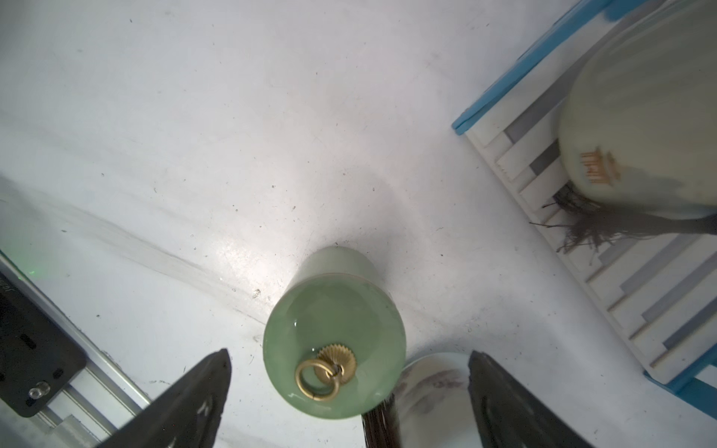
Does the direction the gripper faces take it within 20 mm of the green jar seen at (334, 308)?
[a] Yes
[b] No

[a]

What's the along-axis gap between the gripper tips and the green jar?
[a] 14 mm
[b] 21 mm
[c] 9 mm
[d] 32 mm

[d]

